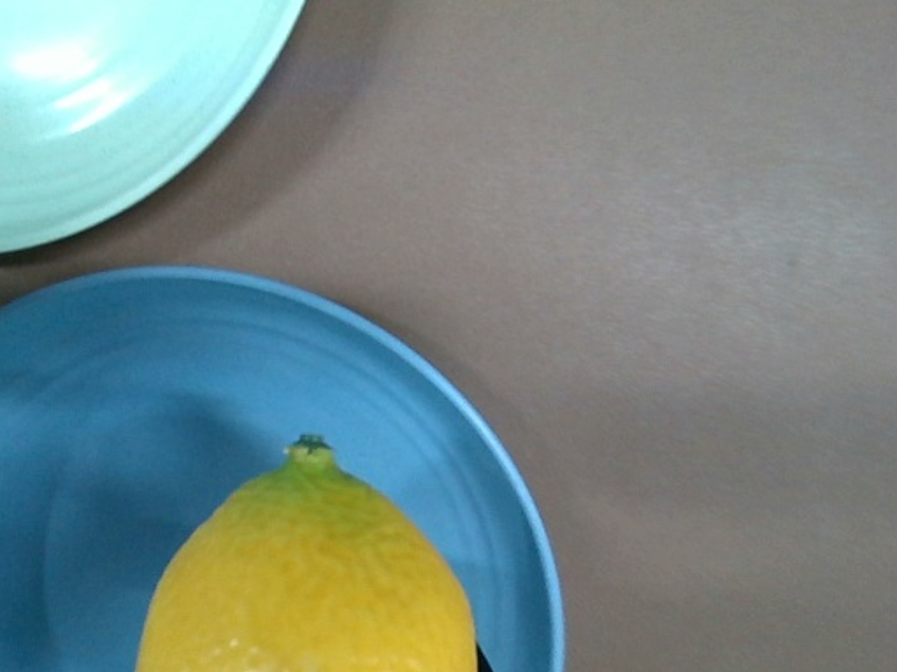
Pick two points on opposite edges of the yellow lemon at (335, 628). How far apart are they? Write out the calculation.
Real size ≈ 5.5 cm
Endpoints: (144, 628), (474, 628)
Apparent size = 474 − 144 = 330 px
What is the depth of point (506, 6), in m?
0.17
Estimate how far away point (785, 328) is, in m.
0.18
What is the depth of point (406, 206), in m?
0.18
